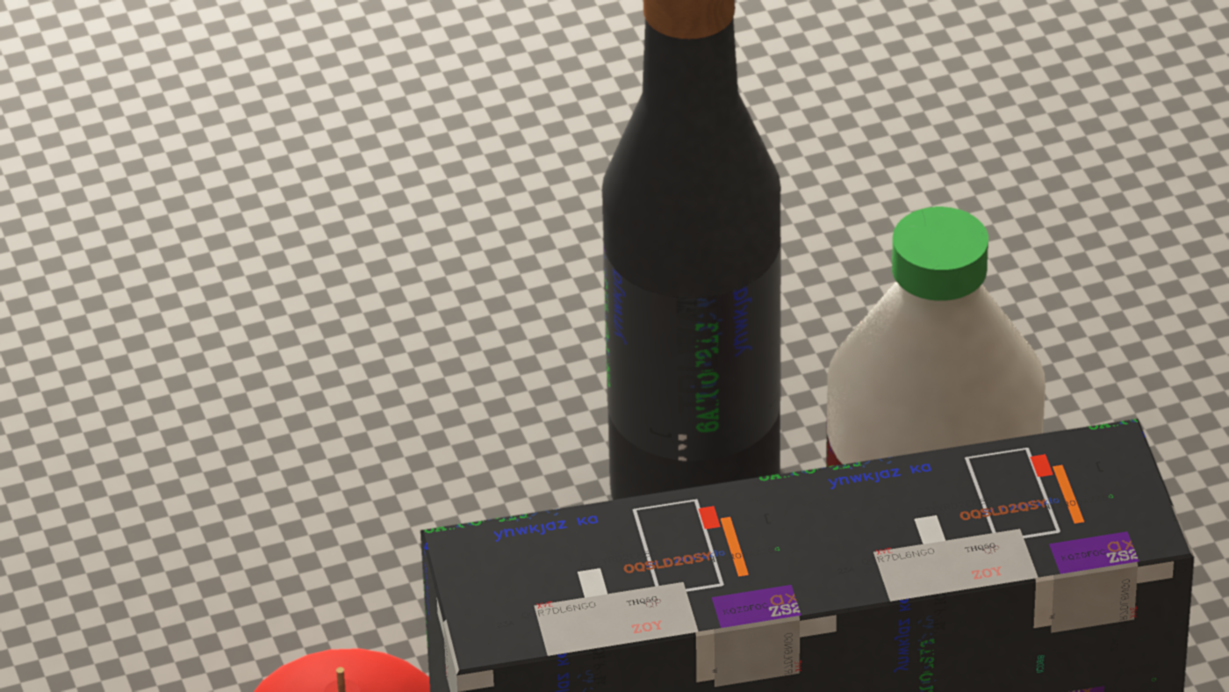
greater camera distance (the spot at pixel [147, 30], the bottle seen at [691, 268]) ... spot at pixel [147, 30]
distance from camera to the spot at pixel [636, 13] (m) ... 2.1
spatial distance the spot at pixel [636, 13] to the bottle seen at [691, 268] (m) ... 0.3
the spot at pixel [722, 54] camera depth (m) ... 1.7
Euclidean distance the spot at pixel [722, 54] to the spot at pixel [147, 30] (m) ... 0.4
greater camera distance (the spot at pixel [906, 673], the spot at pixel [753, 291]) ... spot at pixel [753, 291]
